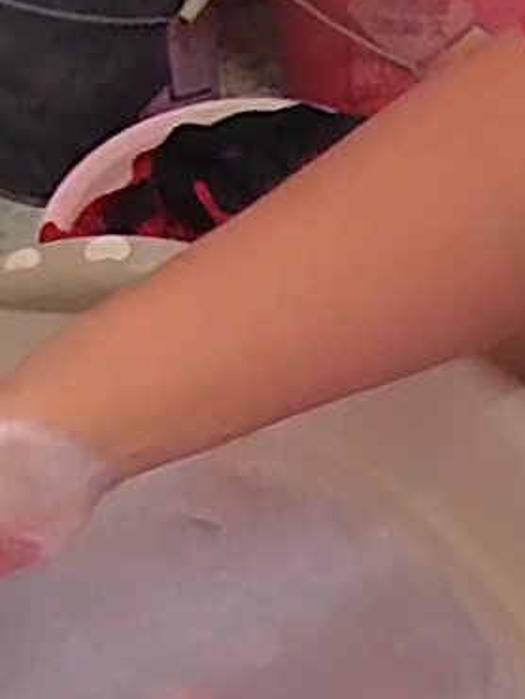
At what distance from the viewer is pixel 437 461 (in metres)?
0.448

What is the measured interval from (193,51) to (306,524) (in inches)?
24.81

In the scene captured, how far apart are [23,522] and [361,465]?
19.3 cm

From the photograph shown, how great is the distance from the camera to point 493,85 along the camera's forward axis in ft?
1.061

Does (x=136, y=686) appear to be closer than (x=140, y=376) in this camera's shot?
No

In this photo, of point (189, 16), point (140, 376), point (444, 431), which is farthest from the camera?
point (189, 16)

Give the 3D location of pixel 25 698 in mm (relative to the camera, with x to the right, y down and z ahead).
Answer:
(-90, 133, 452)

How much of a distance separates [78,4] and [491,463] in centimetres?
62.4

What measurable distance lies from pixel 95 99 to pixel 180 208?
0.194m

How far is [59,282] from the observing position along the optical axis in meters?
0.445

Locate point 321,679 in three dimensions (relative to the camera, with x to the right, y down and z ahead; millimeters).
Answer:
(25, 129, 445)

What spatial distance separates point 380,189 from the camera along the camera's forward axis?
0.317m

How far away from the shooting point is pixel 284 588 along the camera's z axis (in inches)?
18.29

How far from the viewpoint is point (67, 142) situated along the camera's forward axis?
1029mm

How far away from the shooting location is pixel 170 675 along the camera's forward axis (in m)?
0.452

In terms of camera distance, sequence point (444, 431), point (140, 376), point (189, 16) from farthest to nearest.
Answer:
point (189, 16) > point (444, 431) > point (140, 376)

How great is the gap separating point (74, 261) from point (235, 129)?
1.634ft

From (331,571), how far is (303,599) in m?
0.016

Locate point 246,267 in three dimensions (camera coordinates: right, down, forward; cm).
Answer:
(-0.4, -2.4, 31.6)

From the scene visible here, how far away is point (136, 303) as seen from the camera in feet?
1.045

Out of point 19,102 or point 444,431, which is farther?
point 19,102

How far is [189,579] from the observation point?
47.1 cm

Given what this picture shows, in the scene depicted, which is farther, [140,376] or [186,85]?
[186,85]
